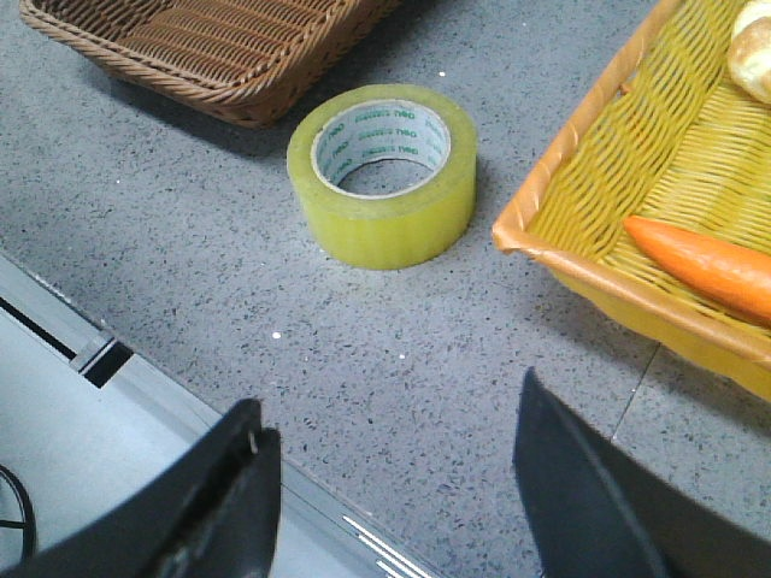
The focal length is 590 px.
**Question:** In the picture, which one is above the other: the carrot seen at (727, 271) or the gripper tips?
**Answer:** the carrot seen at (727, 271)

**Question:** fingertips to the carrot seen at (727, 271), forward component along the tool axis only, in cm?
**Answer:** 16.8

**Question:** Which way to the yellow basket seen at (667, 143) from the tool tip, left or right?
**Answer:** right

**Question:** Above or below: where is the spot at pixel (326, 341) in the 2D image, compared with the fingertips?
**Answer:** above

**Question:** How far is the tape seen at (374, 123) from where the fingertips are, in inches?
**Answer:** 11.6

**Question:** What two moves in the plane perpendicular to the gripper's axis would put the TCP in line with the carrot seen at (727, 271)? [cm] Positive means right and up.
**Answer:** (15.8, -2.6)

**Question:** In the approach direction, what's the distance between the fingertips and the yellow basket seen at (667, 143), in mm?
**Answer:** 268

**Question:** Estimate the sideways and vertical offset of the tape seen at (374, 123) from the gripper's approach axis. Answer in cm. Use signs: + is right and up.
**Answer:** (-1.0, 2.8)

